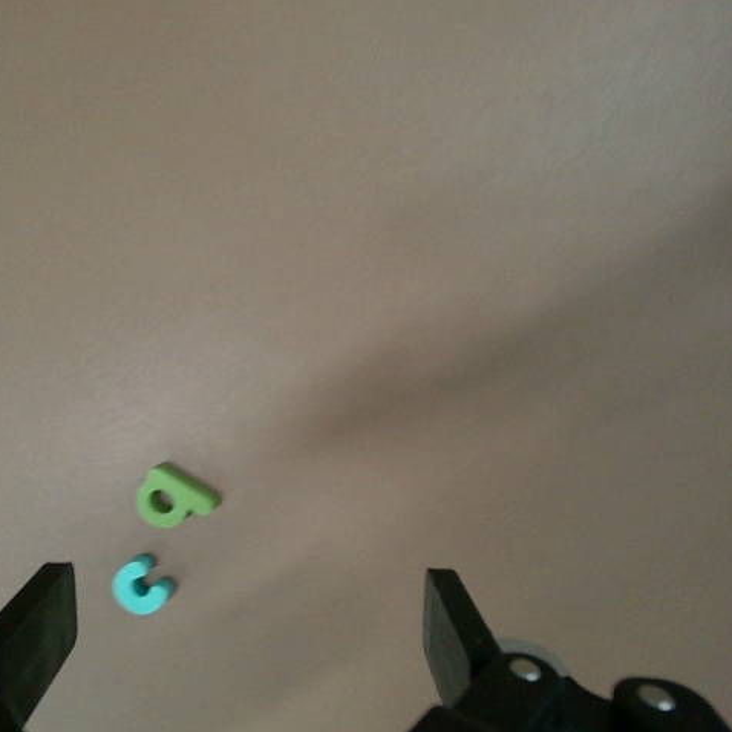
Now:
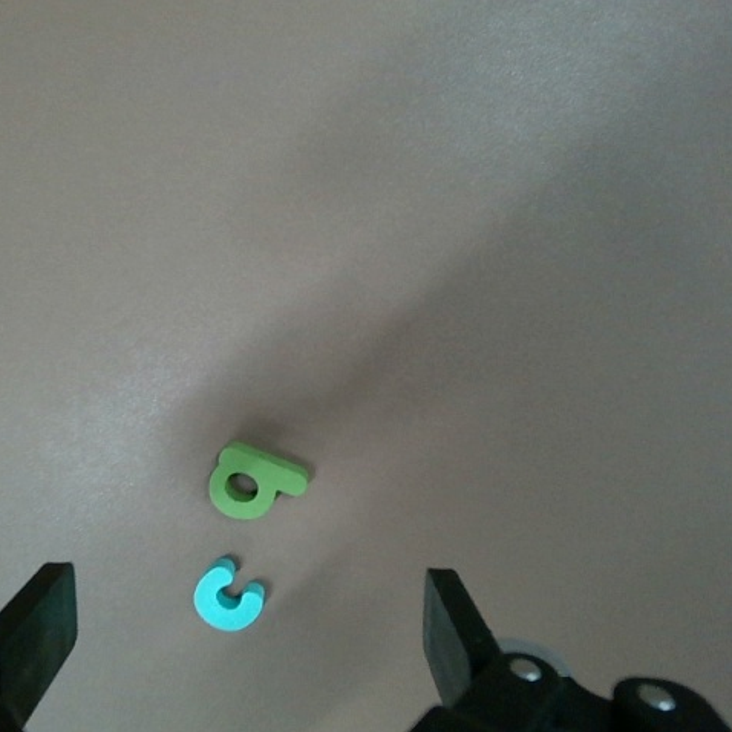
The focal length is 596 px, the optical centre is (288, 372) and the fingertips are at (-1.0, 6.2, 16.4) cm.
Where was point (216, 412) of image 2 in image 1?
[152, 439]
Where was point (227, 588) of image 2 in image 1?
[142, 579]
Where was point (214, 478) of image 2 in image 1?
[140, 492]
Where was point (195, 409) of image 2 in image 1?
[136, 434]
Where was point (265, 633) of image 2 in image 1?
[172, 618]
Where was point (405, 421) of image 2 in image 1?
[315, 458]
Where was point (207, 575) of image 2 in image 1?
[126, 567]
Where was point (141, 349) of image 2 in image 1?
[103, 380]
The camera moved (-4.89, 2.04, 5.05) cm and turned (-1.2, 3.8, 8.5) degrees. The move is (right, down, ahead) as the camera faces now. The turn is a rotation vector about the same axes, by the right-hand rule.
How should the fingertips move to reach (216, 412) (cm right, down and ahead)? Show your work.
In image 1: (152, 439)
Lens distortion: small
With the camera's turn undone = (152, 439) rotated by (1.2, -3.8, -8.5) degrees = (121, 450)
Disparity in x = 121 − 216 = -95 px
Pixels from centre = 121 − 288 = -167 px
Depth = (focal length × move right − pixels from centre × move ahead) / disparity = (596 × (-4.89) − (-167) × 5.05) / (-95) = (-2914.44 − (-843.35)) / (-95) = -2071.09 / (-95) = 21.8 cm
Right of the camera = (x − centre x) × depth / focal length = (216 − 288) × 21.8 / 596 = -2.6 cm
Down from the camera = (y − centre y) × depth / focal length = (412 − 372) × 21.8 / 596 = 1.5 cm
Offset = (right, down, depth) − fingertips = (-2.6, 1.5, 21.8) − (-1.0, 6.2, 16.4) = (-1.6, -4.7, 5.4) cm
Between the fingers? no
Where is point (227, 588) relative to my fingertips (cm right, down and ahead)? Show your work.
In image 1: (142, 579)
Lens distortion: small
With the camera's turn undone = (142, 579) rotated by (1.2, -3.8, -8.5) degrees = (133, 591)
Disparity in x = 133 − 227 = -94 px
Pixels from centre = 133 − 288 = -155 px
Depth = (focal length × move right − pixels from centre × move ahead) / disparity = (596 × (-4.89) − (-155) × 5.05) / (-94) = (-2914.44 − (-782.75)) / (-94) = -2131.69 / (-94) = 22.7 cm
Right of the camera = (x − centre x) × depth / focal length = (227 − 288) × 22.7 / 596 = -2.3 cm
Down from the camera = (y − centre y) × depth / focal length = (588 − 372) × 22.7 / 596 = 8.2 cm
Offset = (right, down, depth) − fingertips = (-2.3, 8.2, 22.7) − (-1.0, 6.2, 16.4) = (-1.3, 2.0, 6.3) cm
Between the fingers? no
